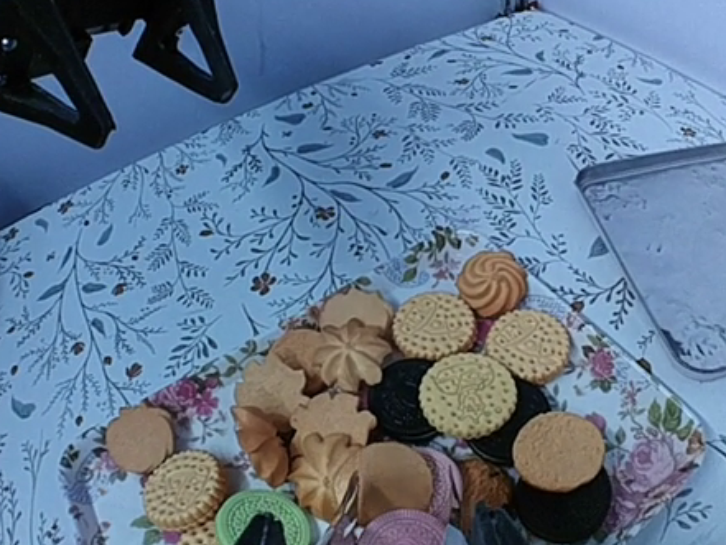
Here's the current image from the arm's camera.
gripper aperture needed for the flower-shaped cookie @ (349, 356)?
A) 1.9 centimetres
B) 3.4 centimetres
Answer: B
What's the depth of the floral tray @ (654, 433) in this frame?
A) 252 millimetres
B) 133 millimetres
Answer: A
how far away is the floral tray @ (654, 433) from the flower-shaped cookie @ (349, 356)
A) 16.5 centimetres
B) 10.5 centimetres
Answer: A
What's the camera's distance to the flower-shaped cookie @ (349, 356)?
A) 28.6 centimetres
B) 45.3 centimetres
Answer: A
